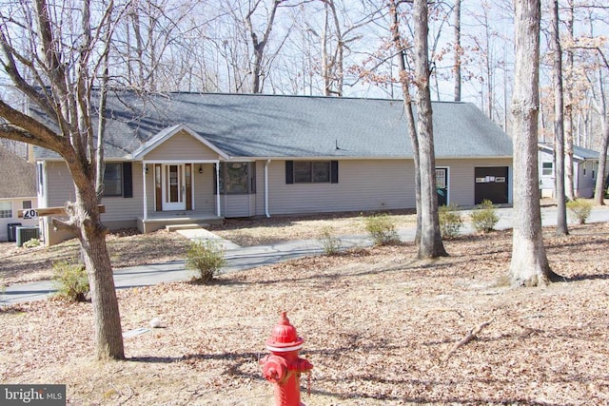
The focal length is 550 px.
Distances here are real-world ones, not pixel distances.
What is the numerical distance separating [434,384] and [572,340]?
176 cm

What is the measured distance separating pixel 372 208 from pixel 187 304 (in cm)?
1519

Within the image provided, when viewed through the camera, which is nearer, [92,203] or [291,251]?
[92,203]

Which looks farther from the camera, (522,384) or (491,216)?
(491,216)

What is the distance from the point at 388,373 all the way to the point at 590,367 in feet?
5.66

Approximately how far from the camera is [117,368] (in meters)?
5.40

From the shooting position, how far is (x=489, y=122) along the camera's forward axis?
2748cm

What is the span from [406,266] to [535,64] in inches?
176

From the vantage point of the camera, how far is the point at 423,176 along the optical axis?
11172 mm

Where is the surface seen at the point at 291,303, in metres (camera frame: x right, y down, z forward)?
(-0.19, 1.50, 8.16)

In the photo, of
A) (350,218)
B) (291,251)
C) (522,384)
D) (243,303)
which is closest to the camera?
(522,384)

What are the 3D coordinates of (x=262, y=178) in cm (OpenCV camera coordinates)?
(-164, -96, 2130)

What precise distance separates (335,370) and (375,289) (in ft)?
12.4

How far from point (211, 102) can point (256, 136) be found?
3.32 meters

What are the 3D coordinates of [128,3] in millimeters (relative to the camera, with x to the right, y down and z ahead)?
(-2358, -2683, 7371)

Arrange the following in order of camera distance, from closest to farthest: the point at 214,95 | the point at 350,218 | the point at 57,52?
the point at 57,52, the point at 350,218, the point at 214,95

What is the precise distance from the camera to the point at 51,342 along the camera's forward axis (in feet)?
23.0

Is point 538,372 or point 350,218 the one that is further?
point 350,218

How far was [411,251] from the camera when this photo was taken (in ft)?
41.1

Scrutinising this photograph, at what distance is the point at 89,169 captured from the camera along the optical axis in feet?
18.1

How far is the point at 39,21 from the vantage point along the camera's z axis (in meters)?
6.78

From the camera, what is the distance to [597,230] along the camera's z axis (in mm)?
15195

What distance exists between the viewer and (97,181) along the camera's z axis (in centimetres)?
1081
